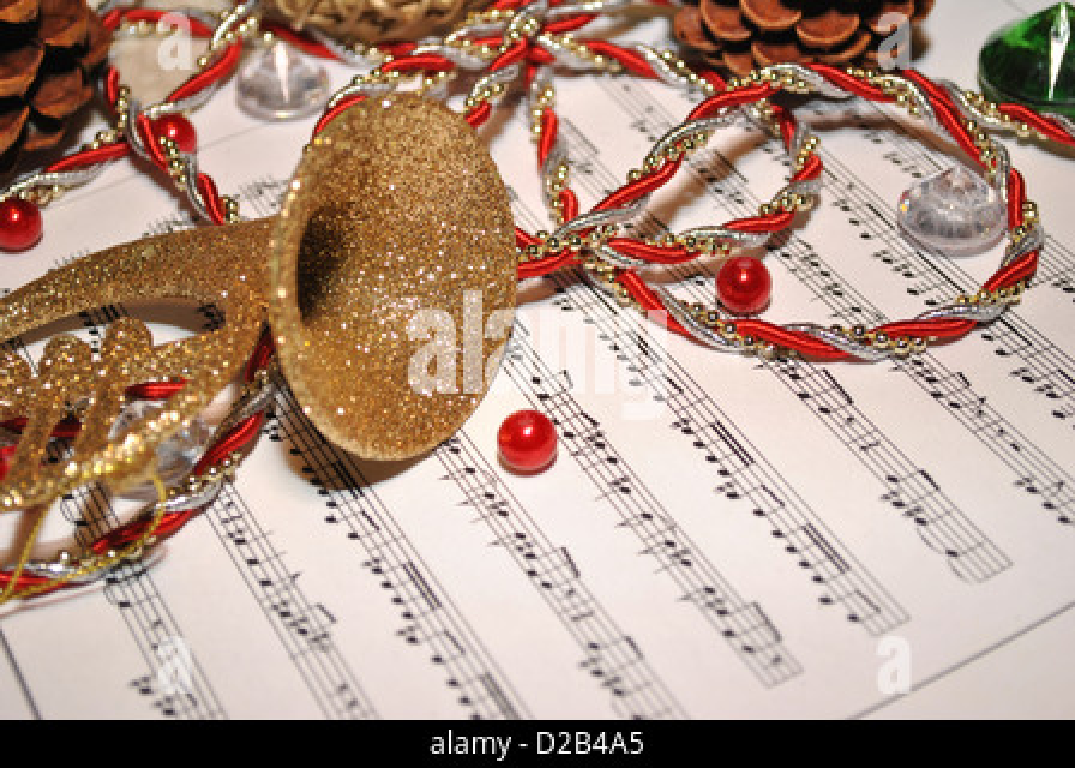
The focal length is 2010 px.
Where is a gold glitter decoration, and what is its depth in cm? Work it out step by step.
Location: (394, 277)
Edges: (385, 459), (404, 94)
Size in the image = √((404 - 385)² + (459 - 94)²) = 365 px
Real size ≈ 4.7 cm
Distance = focal length · real size / size in the image = 2010 · 4.7 / 365 = 25.9 cm
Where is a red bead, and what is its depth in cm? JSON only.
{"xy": [526, 442], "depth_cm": 25.5}
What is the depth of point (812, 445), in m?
0.261
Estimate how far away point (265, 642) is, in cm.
24.5
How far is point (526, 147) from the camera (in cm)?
29.8
